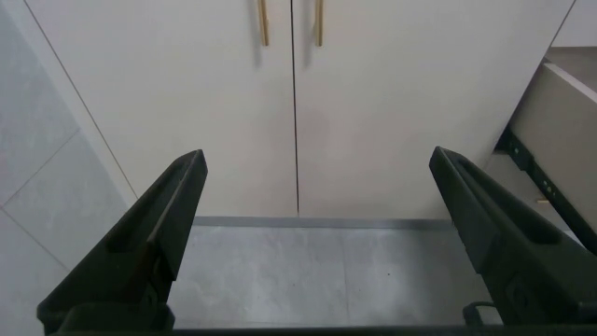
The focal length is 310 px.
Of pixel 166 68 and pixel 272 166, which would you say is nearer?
pixel 166 68

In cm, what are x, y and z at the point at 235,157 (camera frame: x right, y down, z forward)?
(-12.3, -2.9, 62.8)

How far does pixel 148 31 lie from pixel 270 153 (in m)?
0.293

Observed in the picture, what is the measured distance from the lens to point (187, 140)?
60.1 centimetres

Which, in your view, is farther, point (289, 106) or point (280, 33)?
point (289, 106)

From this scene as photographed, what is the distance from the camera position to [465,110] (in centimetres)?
54.8

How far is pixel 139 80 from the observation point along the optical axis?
516mm

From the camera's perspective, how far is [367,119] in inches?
22.25

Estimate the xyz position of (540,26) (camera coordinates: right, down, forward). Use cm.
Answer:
(36.6, -21.6, 44.8)

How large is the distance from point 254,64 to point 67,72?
0.314 metres

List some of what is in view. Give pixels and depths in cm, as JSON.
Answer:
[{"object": "cabinet doors", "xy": [373, 103], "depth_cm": 54.1}]

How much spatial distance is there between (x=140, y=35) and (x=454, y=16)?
0.471 m

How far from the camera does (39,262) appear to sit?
0.508m

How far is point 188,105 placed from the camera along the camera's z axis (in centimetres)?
54.9

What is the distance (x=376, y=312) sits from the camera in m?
0.689

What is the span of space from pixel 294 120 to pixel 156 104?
0.250 metres

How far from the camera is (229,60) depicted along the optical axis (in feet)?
1.610

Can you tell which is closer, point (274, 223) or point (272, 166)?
point (272, 166)
